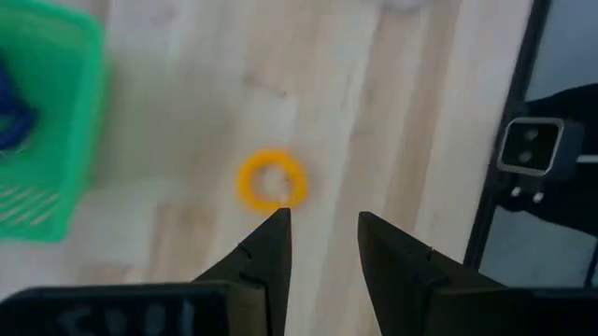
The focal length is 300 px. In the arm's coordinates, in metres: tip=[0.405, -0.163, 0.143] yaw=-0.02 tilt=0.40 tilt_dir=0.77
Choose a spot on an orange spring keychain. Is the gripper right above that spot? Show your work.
Orange spring keychain: at (275, 158)
Going straight down, the gripper lands at: (263, 182)
Offset right in the picture ≈ 0.009 m
Offset up in the picture ≈ 0.020 m
Picture right, in the arm's axes = (cos(yaw), sin(yaw)) = (cos(-0.02), sin(-0.02)) = (1.000, -0.020)
Picture up, in the arm's axes = (-sin(yaw), cos(yaw)) = (0.020, 1.000)
Move = offset right * picture right + offset up * picture up = 0.009 * (1.000, -0.020) + 0.020 * (0.020, 1.000) = (0.009, 0.020) m
Target = tip + move = (0.405, -0.163) + (0.009, 0.020) = (0.414, -0.143) m
Length of the move = sqrt(0.009^2 + 0.020^2) = 0.022 m
Lined up (within 0.02 m)? 0.022 >= 0.02, so no
